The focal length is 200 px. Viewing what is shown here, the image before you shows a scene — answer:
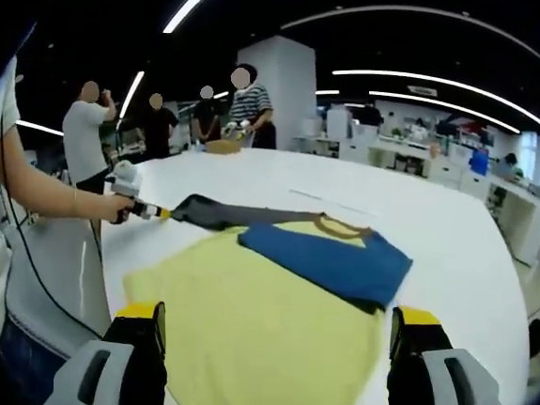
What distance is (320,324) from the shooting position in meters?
0.20

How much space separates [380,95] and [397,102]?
56.9 centimetres

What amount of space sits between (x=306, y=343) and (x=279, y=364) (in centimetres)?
4.0

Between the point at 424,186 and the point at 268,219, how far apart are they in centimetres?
74.1

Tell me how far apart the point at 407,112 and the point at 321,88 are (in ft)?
8.72

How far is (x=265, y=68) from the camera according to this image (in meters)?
2.59

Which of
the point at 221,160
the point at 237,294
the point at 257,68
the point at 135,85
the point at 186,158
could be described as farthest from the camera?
the point at 135,85

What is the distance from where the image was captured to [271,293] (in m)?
0.26

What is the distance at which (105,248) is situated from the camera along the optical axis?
348mm

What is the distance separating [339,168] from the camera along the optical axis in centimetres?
92.1

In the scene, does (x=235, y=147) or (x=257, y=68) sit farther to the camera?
(x=257, y=68)

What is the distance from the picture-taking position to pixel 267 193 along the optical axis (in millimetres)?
624

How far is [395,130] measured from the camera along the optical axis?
4265 mm

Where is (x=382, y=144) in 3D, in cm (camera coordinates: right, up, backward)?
(142.2, 76.1, -217.6)

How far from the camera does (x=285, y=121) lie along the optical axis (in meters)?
2.85

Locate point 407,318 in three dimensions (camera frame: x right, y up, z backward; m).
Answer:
(0.072, -0.059, -0.073)

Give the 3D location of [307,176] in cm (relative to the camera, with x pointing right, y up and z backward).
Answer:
(15.2, 10.7, -79.6)

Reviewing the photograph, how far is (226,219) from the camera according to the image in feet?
1.50

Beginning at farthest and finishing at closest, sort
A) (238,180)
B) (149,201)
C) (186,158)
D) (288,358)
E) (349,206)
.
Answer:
(186,158) > (238,180) > (149,201) > (349,206) > (288,358)

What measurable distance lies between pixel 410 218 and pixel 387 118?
6.03m

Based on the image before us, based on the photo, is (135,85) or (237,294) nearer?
(237,294)

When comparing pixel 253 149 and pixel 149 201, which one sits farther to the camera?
pixel 253 149

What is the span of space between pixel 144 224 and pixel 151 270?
21.3cm
